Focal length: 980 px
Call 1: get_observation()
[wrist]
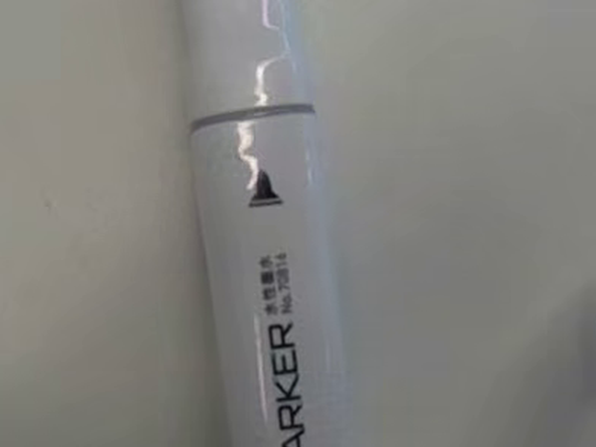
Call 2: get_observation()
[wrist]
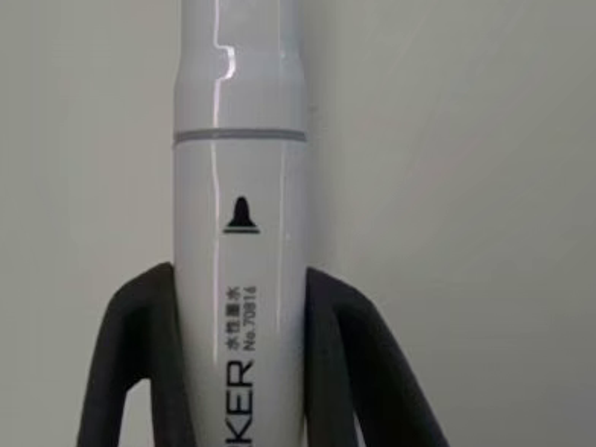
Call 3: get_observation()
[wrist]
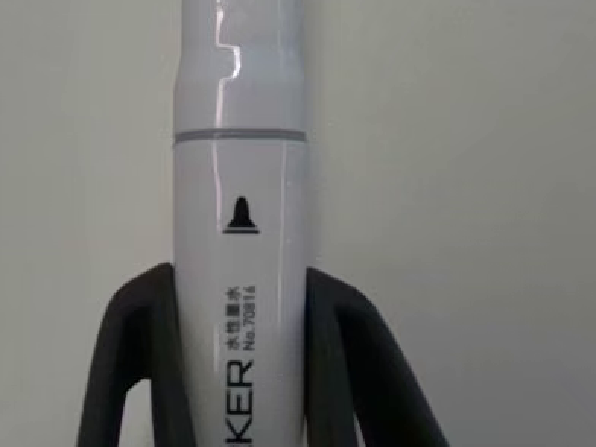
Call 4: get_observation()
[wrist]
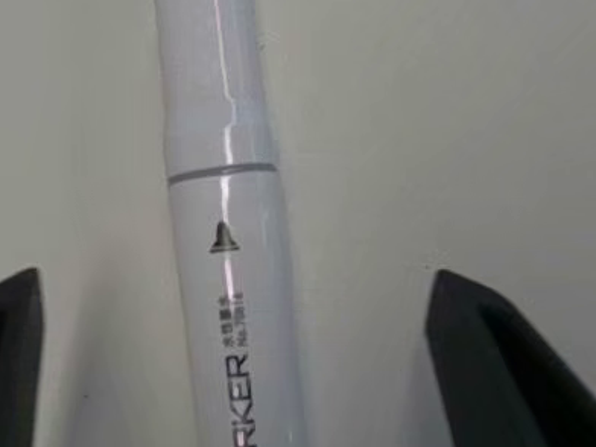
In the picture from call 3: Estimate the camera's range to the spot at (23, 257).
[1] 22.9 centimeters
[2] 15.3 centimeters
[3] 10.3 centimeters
2
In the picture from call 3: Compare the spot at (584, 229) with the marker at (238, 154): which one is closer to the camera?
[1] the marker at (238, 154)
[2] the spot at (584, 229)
1
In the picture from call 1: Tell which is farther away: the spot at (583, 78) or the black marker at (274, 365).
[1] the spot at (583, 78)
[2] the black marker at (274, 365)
1
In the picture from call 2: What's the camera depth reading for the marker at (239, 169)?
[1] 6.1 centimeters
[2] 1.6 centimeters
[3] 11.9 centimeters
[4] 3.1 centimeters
3
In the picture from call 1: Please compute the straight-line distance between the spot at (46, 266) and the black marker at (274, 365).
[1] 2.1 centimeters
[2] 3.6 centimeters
2
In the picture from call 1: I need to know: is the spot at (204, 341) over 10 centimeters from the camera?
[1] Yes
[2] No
1
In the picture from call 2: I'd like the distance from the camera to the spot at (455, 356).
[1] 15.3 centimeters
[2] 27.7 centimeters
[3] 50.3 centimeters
1
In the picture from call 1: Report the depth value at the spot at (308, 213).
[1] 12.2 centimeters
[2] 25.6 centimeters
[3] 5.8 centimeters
1
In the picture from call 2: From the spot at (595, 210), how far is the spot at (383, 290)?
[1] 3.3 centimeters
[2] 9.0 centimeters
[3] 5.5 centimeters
1
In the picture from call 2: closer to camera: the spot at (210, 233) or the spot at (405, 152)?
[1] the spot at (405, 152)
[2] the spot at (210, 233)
2
